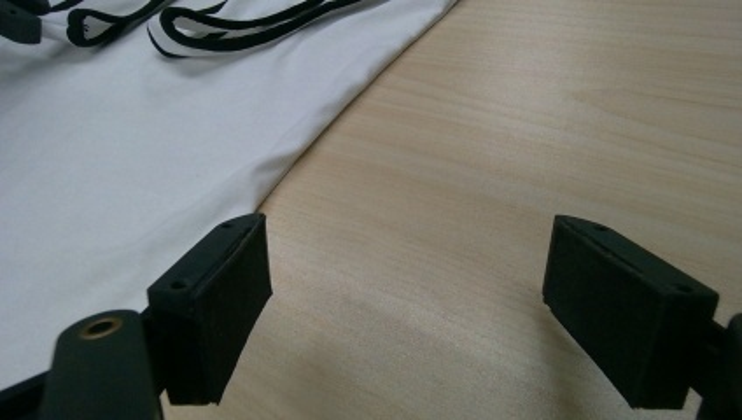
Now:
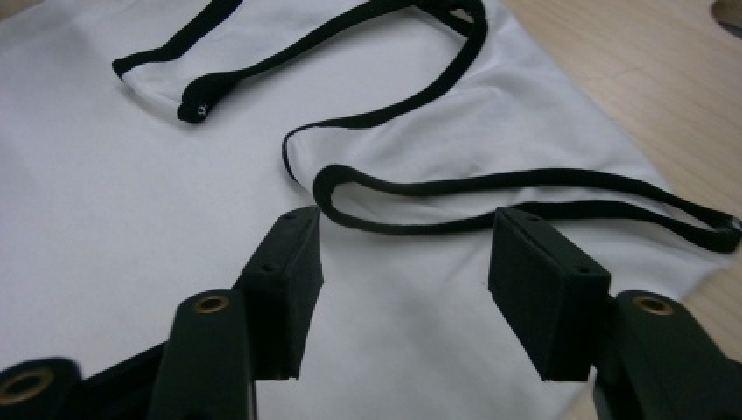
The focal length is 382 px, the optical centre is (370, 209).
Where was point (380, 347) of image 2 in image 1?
[240, 102]
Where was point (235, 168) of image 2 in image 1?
[125, 68]
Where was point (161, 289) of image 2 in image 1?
[82, 134]
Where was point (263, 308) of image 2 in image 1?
on the gripper
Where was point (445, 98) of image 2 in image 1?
out of view
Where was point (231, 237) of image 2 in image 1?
[128, 96]
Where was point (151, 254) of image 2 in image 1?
[72, 123]
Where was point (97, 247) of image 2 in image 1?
[32, 134]
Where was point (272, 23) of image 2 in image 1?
out of view
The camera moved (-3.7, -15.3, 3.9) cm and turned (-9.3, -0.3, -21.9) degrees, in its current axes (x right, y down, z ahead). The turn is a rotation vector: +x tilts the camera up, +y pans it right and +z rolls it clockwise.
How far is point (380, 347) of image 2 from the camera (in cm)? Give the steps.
In image 1: (240, 102)
Lens distortion: small
Corrected for the turn = (240, 102) rotated by (9.3, 0.3, 21.9) degrees = (298, -12)
Shift in y = -12 − 347 = -359 px
Pixels from centre = -12 − 209 = -221 px
Depth = (focal length × move down − pixels from centre × move ahead) / shift = (382 × (-15.3) − (-221) × 3.9) / (-359) = (-5844.6 − (-861.9)) / (-359) = -4982.7 / (-359) = 13.9 cm
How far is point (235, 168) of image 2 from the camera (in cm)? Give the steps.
In image 1: (125, 68)
Lens distortion: small
Corrected for the turn = (125, 68) rotated by (9.3, 0.3, 21.9) degrees = (193, -98)
Shift in y = -98 − 168 = -266 px
Pixels from centre = -98 − 209 = -307 px
Depth = (focal length × move down − pixels from centre × move ahead) / shift = (382 × (-15.3) − (-307) × 3.9) / (-266) = (-5844.6 − (-1197.3)) / (-266) = -4647.3 / (-266) = 17.5 cm
